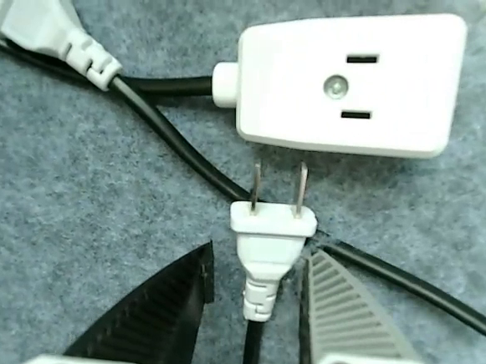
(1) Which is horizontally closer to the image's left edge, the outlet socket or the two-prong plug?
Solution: the two-prong plug
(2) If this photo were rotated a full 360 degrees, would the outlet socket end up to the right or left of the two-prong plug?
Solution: right
